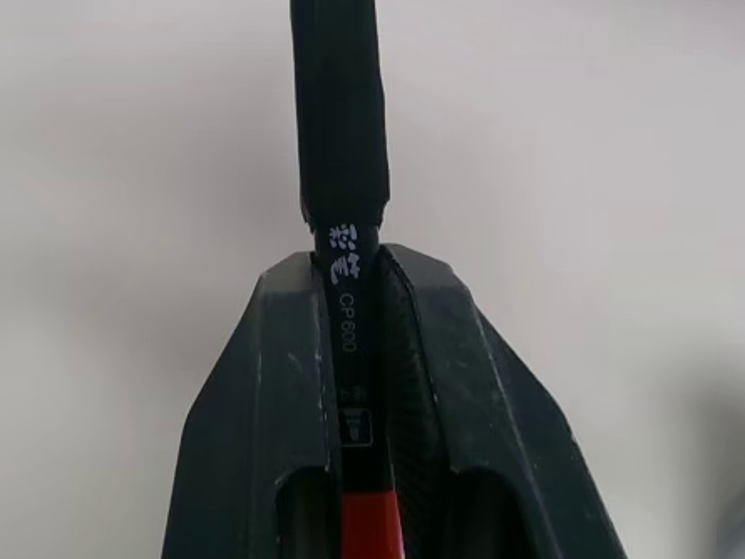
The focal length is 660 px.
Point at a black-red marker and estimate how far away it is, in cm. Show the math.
Position in the image: (333, 17)
Opposite edges: (306, 214), (382, 209)
Size in pixels = sqrt((382 - 306)**2 + (214 - 209)**2) = 76 px
Physical size ~ 1.1 cm
Distance from the camera = focal length * physical size / size in pixels = 660 * 1.1 / 76 = 9.6 cm
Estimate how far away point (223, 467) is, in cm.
6.0
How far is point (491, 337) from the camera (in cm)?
7.3
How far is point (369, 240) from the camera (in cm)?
9.2
